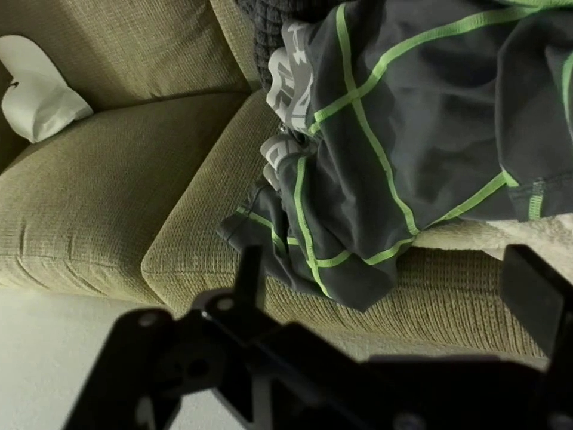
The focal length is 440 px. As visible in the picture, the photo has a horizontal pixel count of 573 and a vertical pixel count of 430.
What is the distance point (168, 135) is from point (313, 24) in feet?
1.472

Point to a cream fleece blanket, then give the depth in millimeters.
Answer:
(564, 245), 255 millimeters

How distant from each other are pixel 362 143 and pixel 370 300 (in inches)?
5.12

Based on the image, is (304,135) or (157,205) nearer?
(304,135)

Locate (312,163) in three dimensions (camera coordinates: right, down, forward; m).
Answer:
(0.021, -0.042, 0.357)

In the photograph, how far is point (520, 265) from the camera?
14.2 centimetres

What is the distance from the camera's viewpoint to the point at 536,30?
192 millimetres

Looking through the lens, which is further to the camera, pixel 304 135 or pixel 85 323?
pixel 85 323

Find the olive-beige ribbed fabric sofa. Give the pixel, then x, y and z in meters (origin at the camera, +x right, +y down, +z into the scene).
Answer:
[72,191], at (-0.344, -0.038, 0.719)

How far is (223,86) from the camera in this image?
2.573ft

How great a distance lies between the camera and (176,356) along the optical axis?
11.0 centimetres

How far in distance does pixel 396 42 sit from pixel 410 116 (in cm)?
4.4

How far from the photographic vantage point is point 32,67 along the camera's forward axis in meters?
0.905

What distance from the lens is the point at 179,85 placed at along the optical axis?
2.668ft

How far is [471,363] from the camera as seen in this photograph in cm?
9.4

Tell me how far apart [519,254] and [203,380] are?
0.355ft

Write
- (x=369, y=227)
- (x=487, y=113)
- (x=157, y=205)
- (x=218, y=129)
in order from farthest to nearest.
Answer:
(x=218, y=129) > (x=157, y=205) > (x=369, y=227) > (x=487, y=113)

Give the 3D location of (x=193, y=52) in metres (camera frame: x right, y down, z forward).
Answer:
(-0.160, -0.280, 0.759)

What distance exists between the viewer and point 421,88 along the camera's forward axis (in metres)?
0.239
